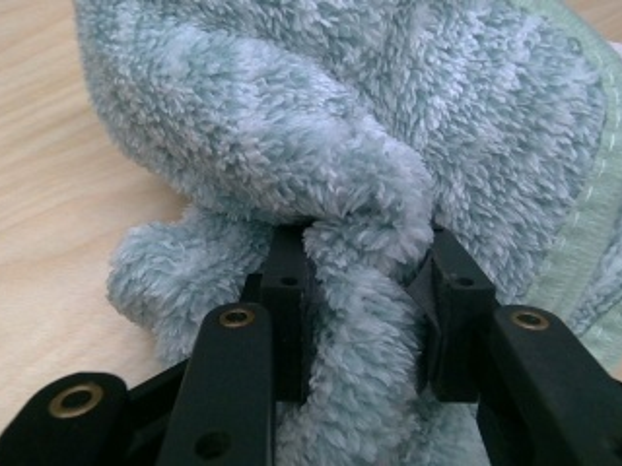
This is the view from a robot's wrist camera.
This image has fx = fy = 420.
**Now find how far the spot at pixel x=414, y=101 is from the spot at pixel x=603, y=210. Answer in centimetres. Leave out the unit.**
4.4

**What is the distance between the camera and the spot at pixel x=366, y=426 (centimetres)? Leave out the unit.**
7.5

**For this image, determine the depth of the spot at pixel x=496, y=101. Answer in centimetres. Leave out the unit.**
8.4

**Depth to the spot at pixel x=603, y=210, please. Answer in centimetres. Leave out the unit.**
8.2

